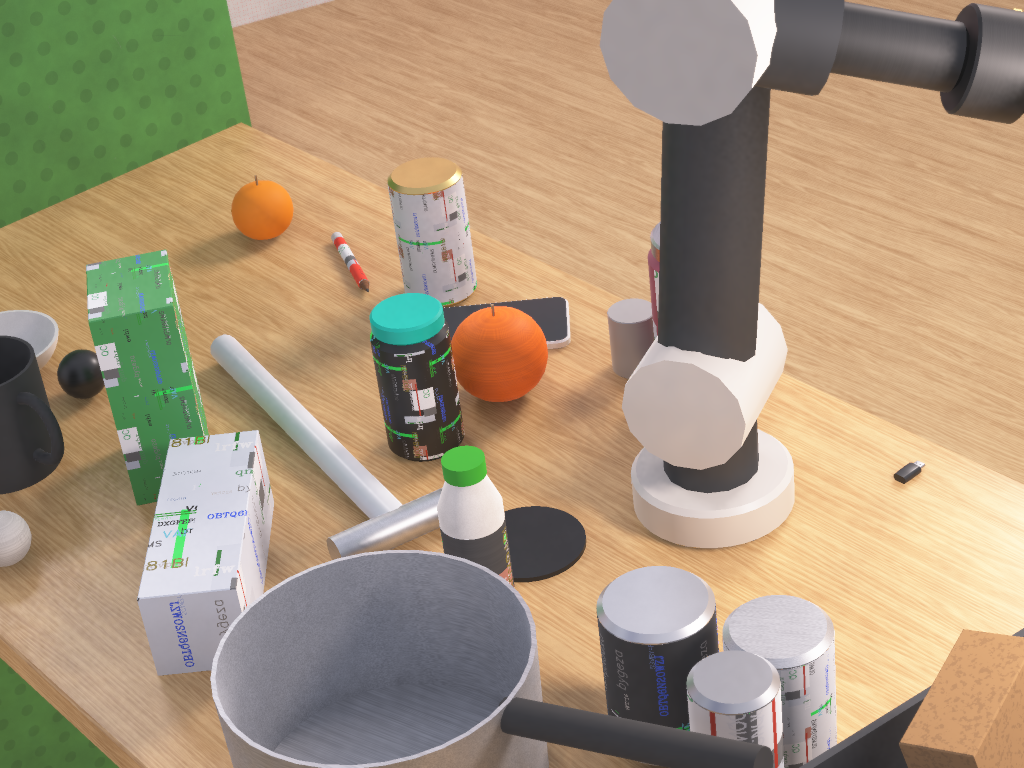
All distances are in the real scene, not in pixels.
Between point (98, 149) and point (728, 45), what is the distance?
1.112 m

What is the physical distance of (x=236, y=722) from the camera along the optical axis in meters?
1.229

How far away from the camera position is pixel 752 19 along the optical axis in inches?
41.44

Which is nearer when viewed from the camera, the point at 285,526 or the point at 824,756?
the point at 824,756

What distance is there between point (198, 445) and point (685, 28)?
585 mm

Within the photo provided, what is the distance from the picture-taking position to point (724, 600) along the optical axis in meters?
1.373

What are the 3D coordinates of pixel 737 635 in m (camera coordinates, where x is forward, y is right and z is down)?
(1.156, 0.133, 0.149)

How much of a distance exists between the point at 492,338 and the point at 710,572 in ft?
0.947

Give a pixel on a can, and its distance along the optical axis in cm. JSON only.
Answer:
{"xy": [433, 229], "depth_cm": 170.6}

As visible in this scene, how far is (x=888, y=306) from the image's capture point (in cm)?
310.4

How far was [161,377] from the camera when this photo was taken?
1.491m

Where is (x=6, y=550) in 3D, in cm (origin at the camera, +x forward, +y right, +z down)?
(147.4, -38.2, 12.6)

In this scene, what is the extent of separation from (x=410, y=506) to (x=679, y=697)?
32.8cm

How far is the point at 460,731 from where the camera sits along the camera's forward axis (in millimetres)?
1284

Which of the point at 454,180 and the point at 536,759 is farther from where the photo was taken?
the point at 454,180

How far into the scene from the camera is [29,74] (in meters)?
1.943

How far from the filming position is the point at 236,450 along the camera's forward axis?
1471 millimetres

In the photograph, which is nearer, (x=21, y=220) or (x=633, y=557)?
(x=633, y=557)
